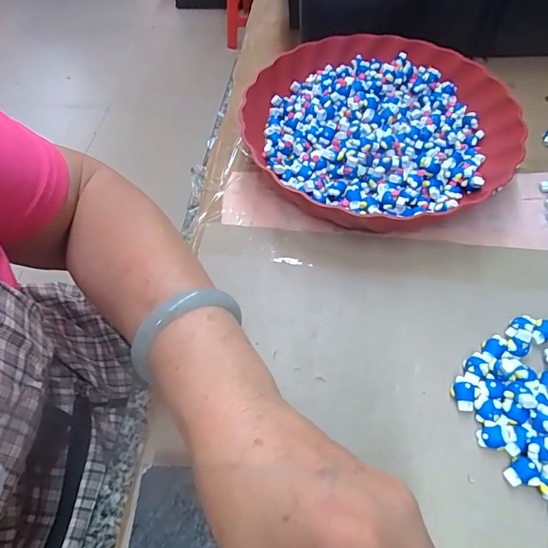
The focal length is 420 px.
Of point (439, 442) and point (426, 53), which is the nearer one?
point (439, 442)

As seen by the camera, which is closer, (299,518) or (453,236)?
(299,518)

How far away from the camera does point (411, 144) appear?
0.375 meters

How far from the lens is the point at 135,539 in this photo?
0.744ft

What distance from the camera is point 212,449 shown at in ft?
0.549

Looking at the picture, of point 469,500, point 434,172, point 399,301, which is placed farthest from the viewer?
point 434,172

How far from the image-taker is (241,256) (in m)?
0.350

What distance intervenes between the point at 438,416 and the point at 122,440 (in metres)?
0.209

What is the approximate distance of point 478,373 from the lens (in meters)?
0.281

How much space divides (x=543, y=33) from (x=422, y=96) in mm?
203

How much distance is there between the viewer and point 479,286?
32.6 centimetres

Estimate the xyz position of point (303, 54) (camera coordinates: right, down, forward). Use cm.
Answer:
(3.1, -23.2, 43.8)

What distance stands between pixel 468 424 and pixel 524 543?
0.067 metres

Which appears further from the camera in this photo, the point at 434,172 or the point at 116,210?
the point at 434,172

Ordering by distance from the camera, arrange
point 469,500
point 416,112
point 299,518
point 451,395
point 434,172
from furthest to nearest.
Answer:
1. point 416,112
2. point 434,172
3. point 451,395
4. point 469,500
5. point 299,518

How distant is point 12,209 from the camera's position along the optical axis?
0.782 ft

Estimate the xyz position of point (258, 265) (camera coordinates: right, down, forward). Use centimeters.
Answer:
(-1.2, -0.7, 34.5)

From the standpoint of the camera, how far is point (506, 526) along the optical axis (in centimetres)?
23.9

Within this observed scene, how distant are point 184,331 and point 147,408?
4.35 inches

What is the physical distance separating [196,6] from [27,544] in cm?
261.8

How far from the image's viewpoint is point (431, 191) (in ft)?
1.171

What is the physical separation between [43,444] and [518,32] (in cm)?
62.3

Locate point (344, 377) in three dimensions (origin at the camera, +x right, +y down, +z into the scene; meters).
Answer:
(0.049, 0.072, 0.291)
